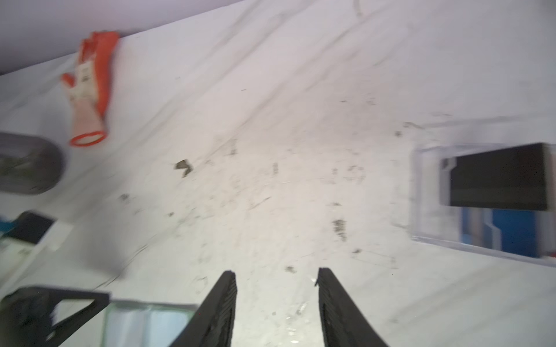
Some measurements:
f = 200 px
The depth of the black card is nineteen centimetres.
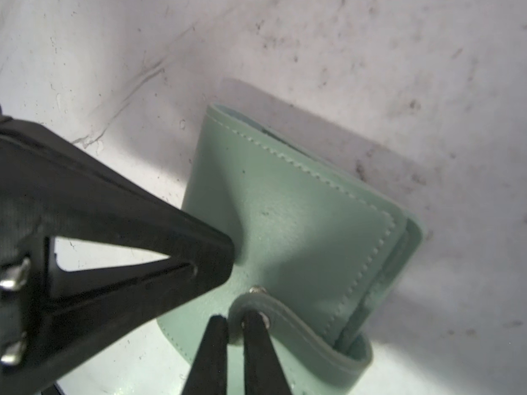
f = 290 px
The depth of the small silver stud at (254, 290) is ten centimetres.
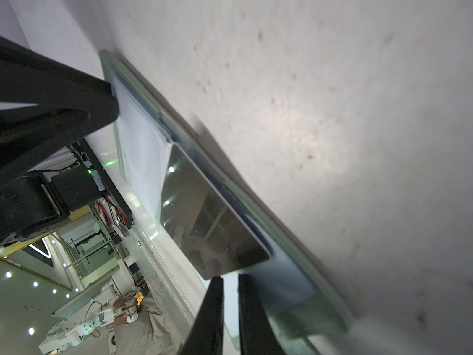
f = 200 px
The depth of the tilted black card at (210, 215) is nine centimetres.
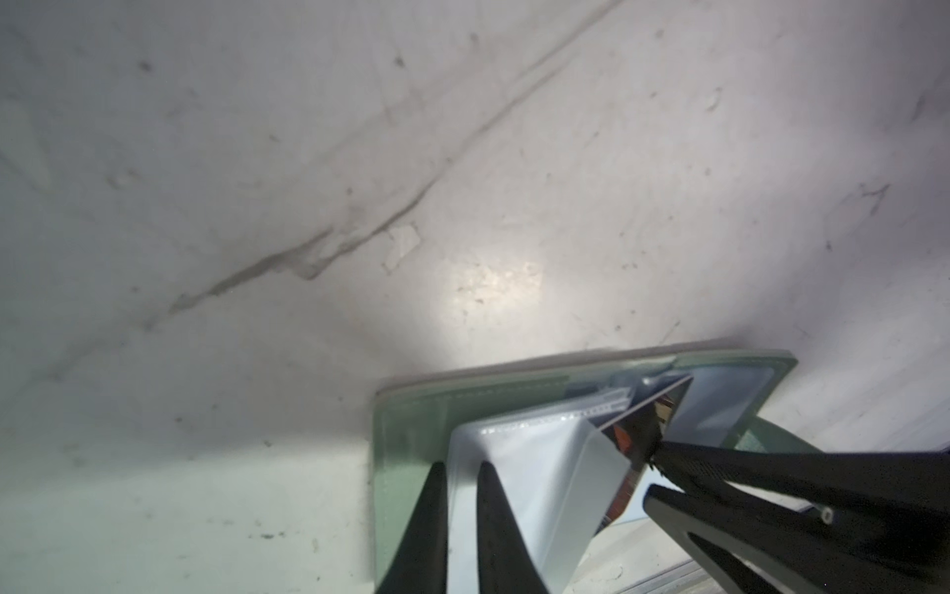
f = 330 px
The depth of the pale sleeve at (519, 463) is eleven centimetres.
